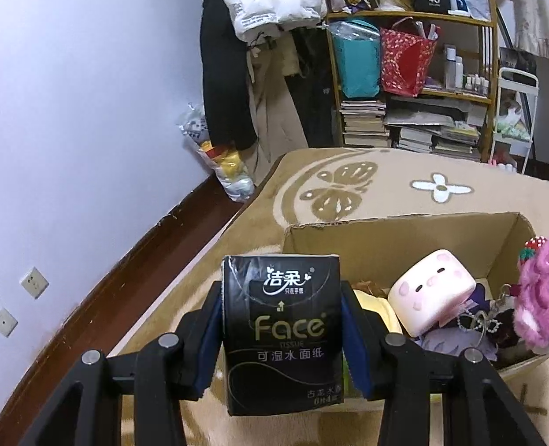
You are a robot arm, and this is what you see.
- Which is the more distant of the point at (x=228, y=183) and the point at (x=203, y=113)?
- Farther: the point at (x=228, y=183)
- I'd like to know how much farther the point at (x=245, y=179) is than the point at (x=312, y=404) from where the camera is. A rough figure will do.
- The point at (x=245, y=179) is farther by 1.12 metres.
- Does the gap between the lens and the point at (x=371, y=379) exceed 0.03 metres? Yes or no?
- yes
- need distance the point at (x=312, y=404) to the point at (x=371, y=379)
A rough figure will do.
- Just about 0.04 metres.
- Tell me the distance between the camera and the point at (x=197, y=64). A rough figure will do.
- 1.05 metres or so.
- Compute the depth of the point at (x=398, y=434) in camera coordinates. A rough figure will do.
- 0.04 metres.
